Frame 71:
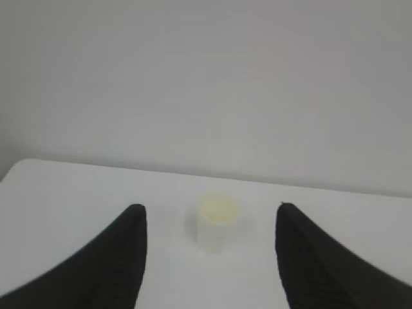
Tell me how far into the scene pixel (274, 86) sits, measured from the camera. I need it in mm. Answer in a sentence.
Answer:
Pixel (274, 86) lies at roughly 612 mm from the camera.
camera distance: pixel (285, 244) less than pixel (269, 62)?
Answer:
Yep.
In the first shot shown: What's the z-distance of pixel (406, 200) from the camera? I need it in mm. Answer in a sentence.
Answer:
Pixel (406, 200) appears at a camera distance of 764 mm.
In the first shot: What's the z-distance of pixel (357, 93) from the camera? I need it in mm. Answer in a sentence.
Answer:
Along the camera's viewing axis, pixel (357, 93) is 615 mm out.
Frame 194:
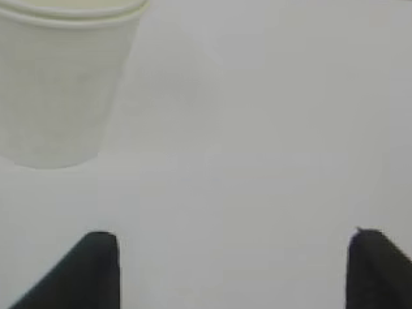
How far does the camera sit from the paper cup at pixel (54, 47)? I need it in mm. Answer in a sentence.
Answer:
Relative to the camera, the paper cup at pixel (54, 47) sits at a depth of 237 mm.
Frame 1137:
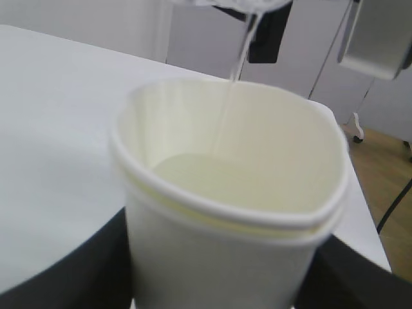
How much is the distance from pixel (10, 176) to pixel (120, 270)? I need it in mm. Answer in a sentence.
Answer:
Pixel (10, 176) and pixel (120, 270) are 222 mm apart.
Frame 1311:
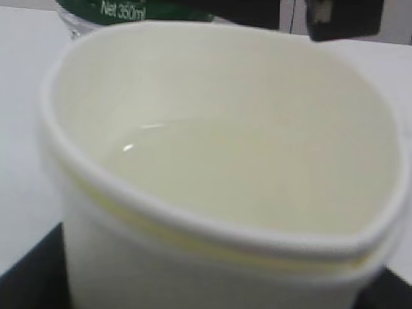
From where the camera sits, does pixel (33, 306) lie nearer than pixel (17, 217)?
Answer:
Yep.
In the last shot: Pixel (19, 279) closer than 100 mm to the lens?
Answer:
Yep.
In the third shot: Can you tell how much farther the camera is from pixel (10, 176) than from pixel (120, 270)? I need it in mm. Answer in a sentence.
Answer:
Relative to the camera, pixel (10, 176) is deeper than pixel (120, 270) by 176 mm.
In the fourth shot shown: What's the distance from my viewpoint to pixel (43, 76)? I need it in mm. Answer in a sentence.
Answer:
The camera depth at pixel (43, 76) is 416 mm.
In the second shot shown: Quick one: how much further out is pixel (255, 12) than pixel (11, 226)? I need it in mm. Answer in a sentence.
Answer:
Compared with pixel (11, 226), pixel (255, 12) is farther from the lens by 182 mm.
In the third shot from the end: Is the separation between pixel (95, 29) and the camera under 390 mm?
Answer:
Yep.
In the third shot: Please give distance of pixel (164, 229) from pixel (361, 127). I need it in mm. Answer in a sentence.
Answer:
Going straight from pixel (164, 229) to pixel (361, 127) covers 2134 mm.
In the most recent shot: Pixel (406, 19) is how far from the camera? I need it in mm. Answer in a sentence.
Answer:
The camera is separated from pixel (406, 19) by 1713 mm.
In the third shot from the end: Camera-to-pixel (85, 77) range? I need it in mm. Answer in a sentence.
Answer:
The camera depth at pixel (85, 77) is 252 mm.
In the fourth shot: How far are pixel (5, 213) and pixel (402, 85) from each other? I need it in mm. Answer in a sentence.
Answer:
As the crow flies, pixel (5, 213) to pixel (402, 85) is 329 mm.
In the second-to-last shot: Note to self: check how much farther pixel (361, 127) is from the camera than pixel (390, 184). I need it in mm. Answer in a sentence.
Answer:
The depth of pixel (361, 127) exceeds that of pixel (390, 184) by 370 mm.
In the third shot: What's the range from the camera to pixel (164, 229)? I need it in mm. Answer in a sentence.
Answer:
The range from the camera to pixel (164, 229) is 76 mm.
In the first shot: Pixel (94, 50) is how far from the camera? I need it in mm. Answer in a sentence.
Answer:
Pixel (94, 50) appears at a camera distance of 578 mm.
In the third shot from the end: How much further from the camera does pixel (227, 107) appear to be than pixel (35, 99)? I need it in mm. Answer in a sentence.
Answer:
Pixel (227, 107) sits deeper in the scene than pixel (35, 99), by 90 mm.
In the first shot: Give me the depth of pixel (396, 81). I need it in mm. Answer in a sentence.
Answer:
Pixel (396, 81) is at a depth of 597 mm.
